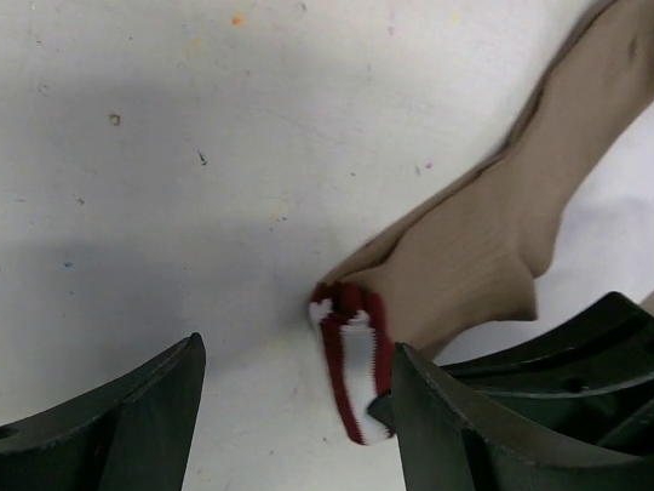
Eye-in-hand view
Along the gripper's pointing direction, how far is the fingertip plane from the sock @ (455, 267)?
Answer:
0.076 meters
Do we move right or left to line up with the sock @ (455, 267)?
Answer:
right
